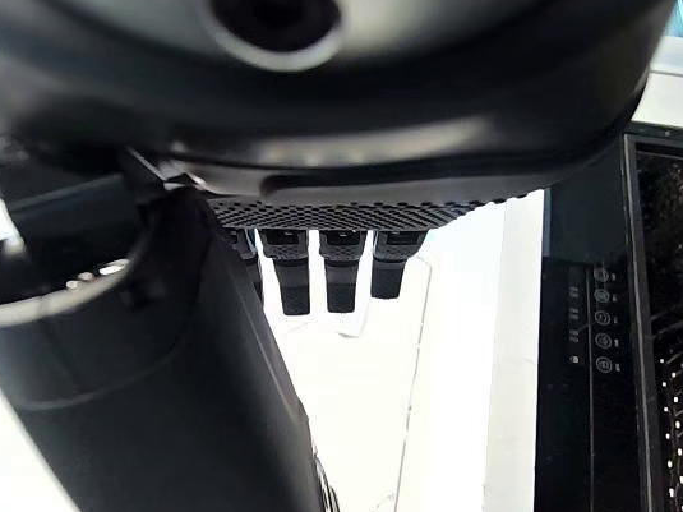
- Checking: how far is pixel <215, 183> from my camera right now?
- 61 mm
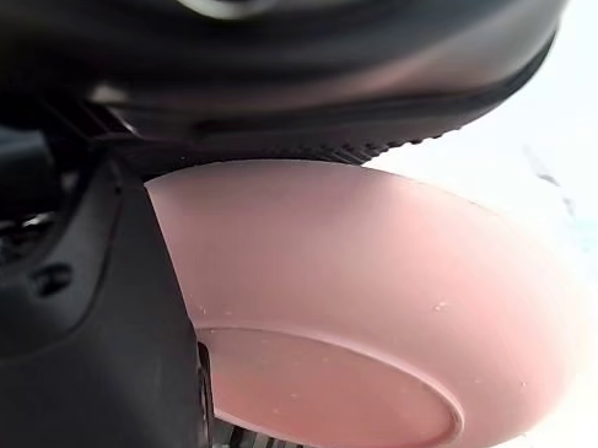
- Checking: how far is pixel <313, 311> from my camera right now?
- 92 mm
